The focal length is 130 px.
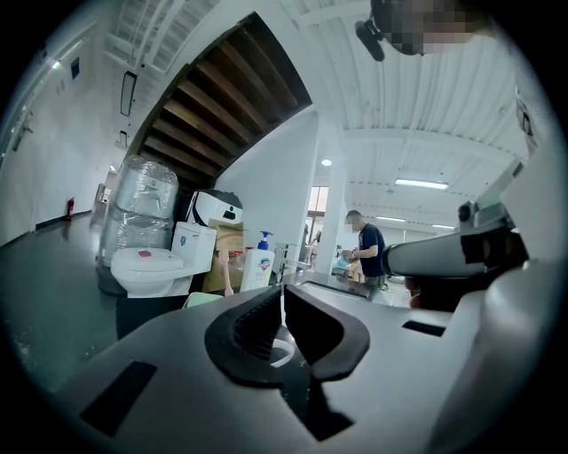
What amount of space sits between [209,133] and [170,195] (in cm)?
99.5

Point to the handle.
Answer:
(281, 298)

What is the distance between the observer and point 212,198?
1.213 m

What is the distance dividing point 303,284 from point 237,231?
823 mm

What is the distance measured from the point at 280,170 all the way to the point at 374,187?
10.013ft

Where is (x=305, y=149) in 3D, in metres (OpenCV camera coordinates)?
(0.260, -0.877, 1.426)

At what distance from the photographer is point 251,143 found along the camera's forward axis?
1707 mm

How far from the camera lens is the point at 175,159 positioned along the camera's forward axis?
4.749 ft

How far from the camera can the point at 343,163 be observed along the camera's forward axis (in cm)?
207.1

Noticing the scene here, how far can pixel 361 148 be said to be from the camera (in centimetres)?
210.3

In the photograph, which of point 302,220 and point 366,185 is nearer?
point 302,220

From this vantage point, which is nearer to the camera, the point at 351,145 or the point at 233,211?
the point at 233,211

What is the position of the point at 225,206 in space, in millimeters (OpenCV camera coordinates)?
(-587, -190, 1300)

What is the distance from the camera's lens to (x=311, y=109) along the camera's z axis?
1479mm

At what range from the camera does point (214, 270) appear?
0.945m

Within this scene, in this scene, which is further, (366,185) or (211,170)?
(366,185)

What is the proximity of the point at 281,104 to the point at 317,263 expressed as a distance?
7.564ft

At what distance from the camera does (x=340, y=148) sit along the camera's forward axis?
1.980 metres
